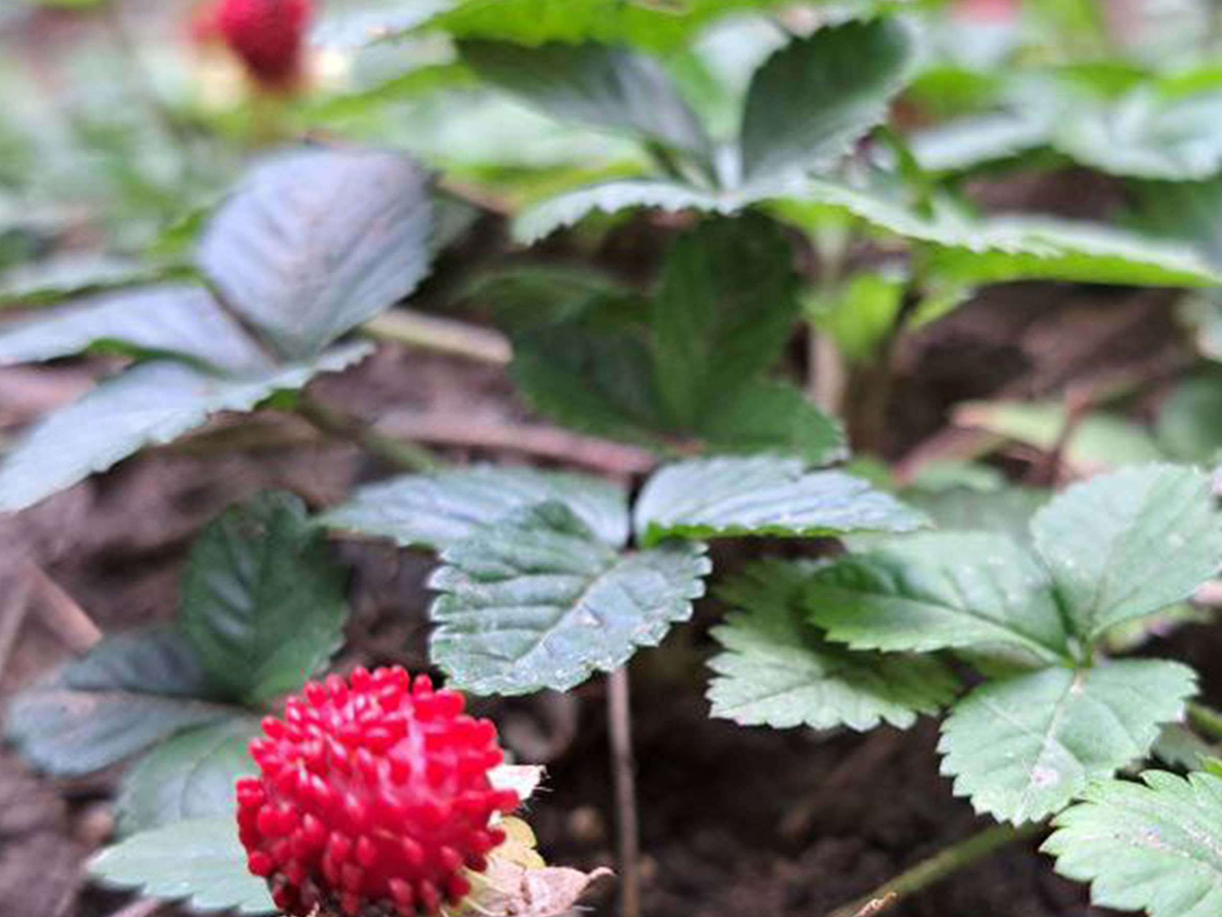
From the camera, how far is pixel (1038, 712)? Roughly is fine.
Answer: 5 in, roughly.
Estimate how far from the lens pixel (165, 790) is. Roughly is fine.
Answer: It's roughly 5 in from the lens.
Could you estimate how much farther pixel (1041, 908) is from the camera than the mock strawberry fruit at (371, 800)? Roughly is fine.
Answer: Approximately 1 in.
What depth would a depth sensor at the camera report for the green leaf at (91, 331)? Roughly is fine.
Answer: It's 5 in away.
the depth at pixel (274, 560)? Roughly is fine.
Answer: Somewhere near 5 in.
